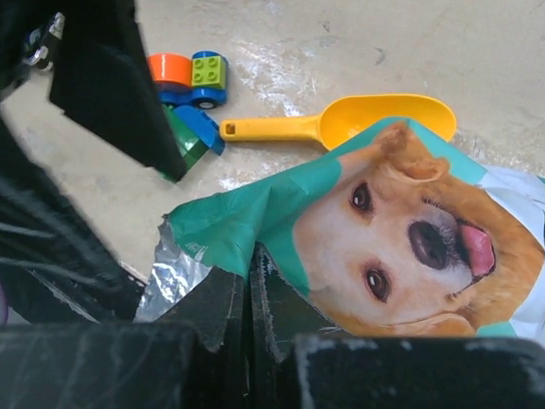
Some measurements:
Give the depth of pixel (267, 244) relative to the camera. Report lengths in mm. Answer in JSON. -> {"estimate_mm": 147}
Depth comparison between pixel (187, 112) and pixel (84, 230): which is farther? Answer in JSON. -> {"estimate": "pixel (187, 112)"}
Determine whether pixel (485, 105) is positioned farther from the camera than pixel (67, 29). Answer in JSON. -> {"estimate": true}
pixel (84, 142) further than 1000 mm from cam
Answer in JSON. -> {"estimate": false}
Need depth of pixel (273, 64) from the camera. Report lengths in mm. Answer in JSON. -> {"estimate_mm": 487}
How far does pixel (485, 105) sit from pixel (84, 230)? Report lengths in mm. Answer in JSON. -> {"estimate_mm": 406}
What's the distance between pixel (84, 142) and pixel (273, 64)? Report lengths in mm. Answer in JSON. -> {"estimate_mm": 249}
